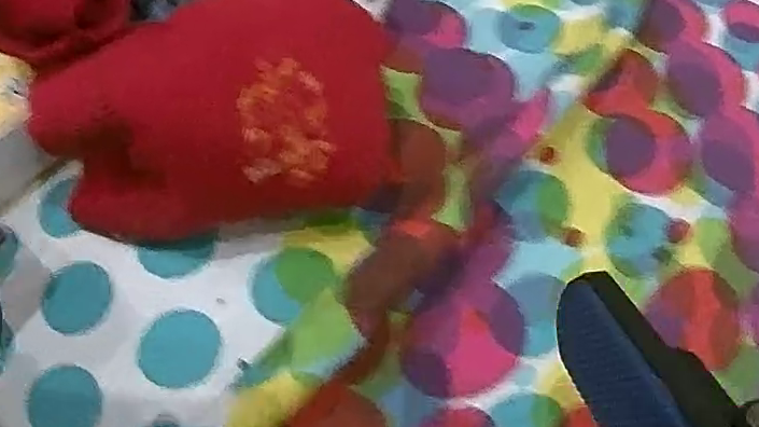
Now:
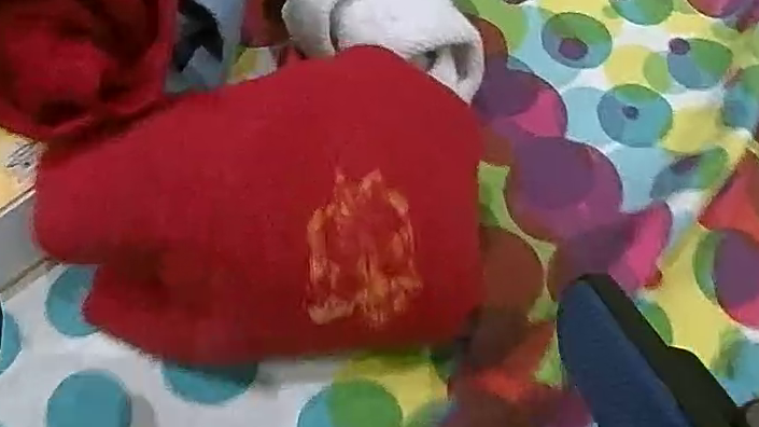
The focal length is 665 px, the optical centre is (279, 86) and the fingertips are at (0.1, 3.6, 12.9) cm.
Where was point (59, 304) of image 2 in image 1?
[50, 210]
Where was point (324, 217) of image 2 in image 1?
[250, 95]
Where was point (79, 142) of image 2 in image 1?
[60, 62]
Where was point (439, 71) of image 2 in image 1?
out of view
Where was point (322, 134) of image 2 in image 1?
[253, 43]
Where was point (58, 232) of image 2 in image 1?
[46, 130]
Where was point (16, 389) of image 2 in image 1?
[16, 287]
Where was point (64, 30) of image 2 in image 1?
out of view
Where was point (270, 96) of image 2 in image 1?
[211, 16]
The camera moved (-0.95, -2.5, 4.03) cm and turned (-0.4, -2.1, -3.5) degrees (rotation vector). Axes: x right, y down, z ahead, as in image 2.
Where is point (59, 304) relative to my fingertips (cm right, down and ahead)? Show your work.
In image 1: (50, 210)
Lens distortion: too large to triangulate
Estimated depth ~ 17.3 cm
Right of the camera ~ -6.2 cm
Down from the camera ~ 6.1 cm
Offset = (right, down, depth) - fingertips = (-6.2, 6.1, 17.3) - (0.1, 3.6, 12.9) = (-6.3, 2.5, 4.4) cm
Between the fingers? no
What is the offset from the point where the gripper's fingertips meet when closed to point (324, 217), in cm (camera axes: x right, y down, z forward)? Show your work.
In image 1: (250, 95)
Lens distortion: small
With the camera's turn undone = (250, 95) rotated by (0.4, 2.1, 3.5) degrees = (274, 89)
Parallax in y = 89 - 217 = -128 px
Pixels from centre = 89 - 86 = 3 px
Depth = (focal length * move down - pixels from centre * move ahead) / parallax = (665 * (-2.5) - 3 * 4.03) / (-128) = (-1662.5 - 12.09) / (-128) = -1674.59 / (-128) = 13.1 cm
Right of the camera = (x - centre x) * depth / focal length = (324 - 279) * 13.1 / 665 = 0.9 cm
Down from the camera = (y - centre y) * depth / focal length = (217 - 86) * 13.1 / 665 = 2.6 cm
Offset = (right, down, depth) - fingertips = (0.9, 2.6, 13.1) - (0.1, 3.6, 12.9) = (0.8, -1.0, 0.2) cm
Between the fingers? maybe
